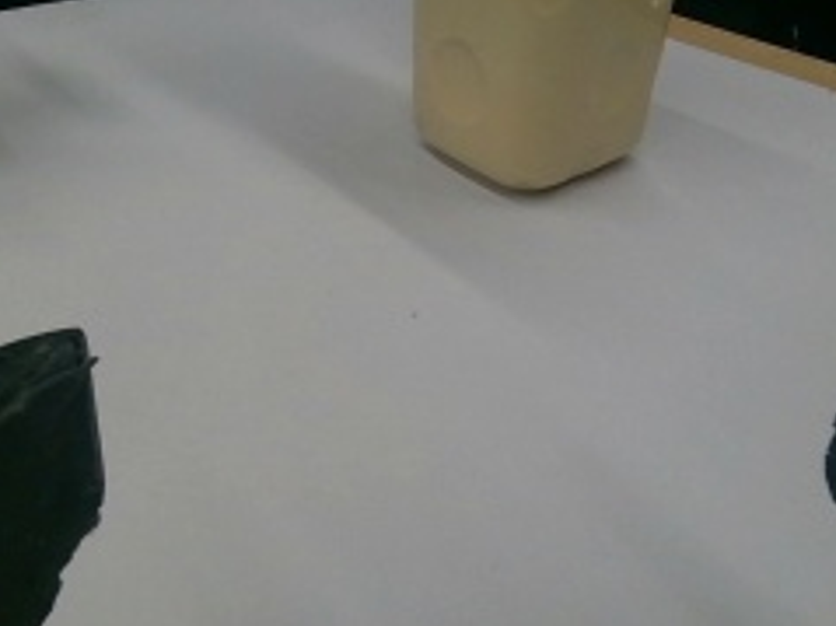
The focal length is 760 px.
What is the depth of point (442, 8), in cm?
29.1
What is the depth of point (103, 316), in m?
0.249
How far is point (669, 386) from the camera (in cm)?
22.4
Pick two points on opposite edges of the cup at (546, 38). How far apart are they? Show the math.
True size ≈ 9.6 cm
Edge pixels: (414, 38), (662, 38)
Apparent size = 662 − 414 = 248 px
